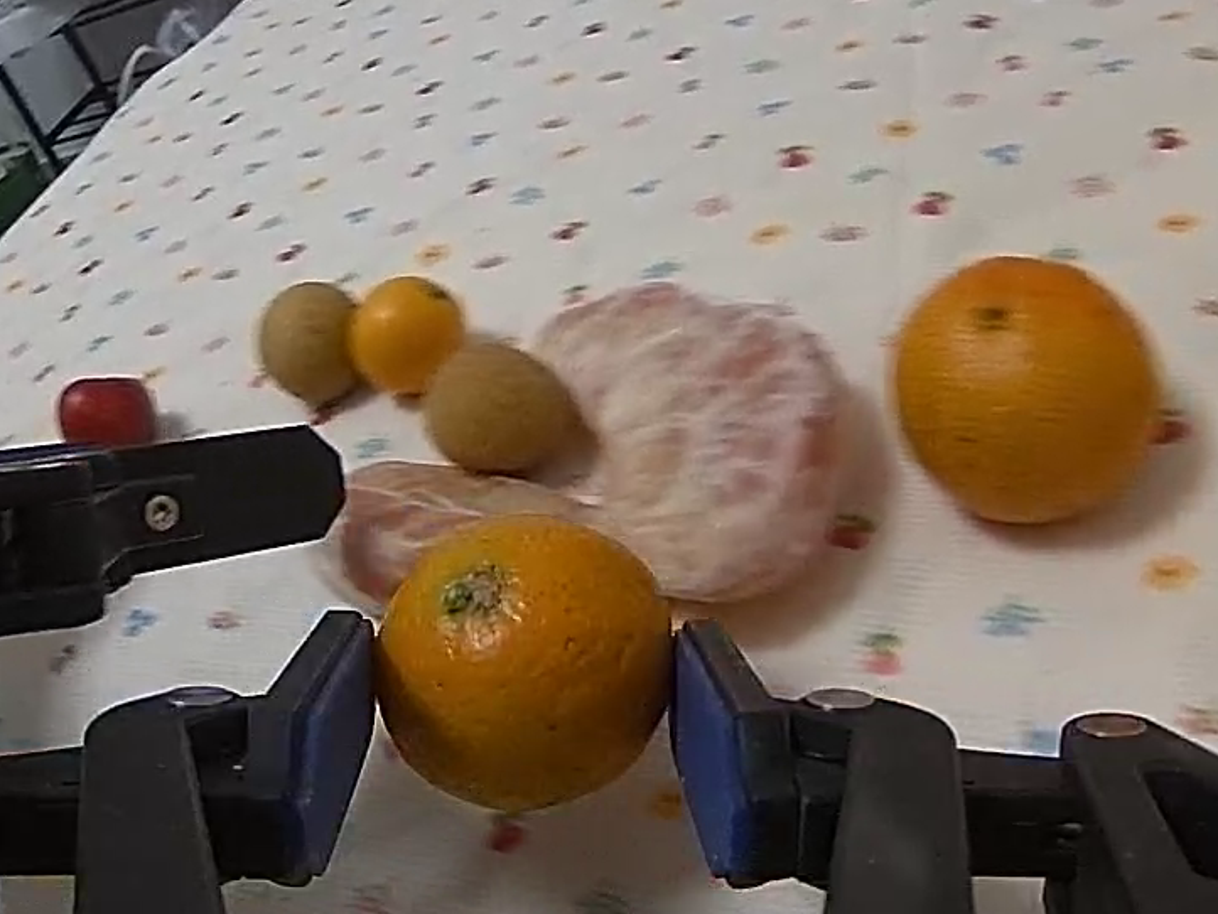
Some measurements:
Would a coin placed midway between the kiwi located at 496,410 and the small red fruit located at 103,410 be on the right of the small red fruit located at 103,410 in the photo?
yes
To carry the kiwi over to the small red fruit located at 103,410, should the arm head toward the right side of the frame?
no
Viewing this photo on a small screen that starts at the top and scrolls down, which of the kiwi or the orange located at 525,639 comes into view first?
the kiwi
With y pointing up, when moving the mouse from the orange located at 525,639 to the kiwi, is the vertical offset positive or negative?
positive
